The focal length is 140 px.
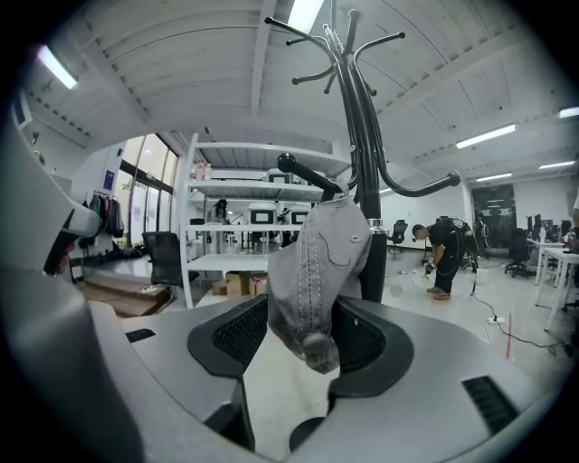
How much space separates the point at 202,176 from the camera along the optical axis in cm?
112.6

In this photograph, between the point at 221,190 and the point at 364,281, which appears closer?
the point at 364,281

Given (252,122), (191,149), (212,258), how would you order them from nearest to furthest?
(191,149), (212,258), (252,122)

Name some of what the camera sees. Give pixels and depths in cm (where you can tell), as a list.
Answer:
- hook (304, 174): 14.6 cm
- cap (319, 261)

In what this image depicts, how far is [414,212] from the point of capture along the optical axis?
11.238 ft

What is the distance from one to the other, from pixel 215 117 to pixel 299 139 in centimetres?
158.1

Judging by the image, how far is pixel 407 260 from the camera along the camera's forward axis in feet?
10.602

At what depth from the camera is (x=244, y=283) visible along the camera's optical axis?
135.9 cm

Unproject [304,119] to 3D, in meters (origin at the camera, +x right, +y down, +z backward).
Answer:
(0.184, -1.847, -1.907)

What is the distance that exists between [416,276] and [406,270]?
371 millimetres

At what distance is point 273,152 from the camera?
137.0 centimetres

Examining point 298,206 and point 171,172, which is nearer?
point 298,206

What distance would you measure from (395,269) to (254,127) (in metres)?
4.104

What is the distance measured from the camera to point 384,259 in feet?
0.551

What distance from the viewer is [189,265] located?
1087 millimetres

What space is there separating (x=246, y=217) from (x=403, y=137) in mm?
3258

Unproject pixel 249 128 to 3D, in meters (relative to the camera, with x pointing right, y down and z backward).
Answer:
(-0.780, -1.796, -2.023)

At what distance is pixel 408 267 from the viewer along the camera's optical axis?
2.724 m
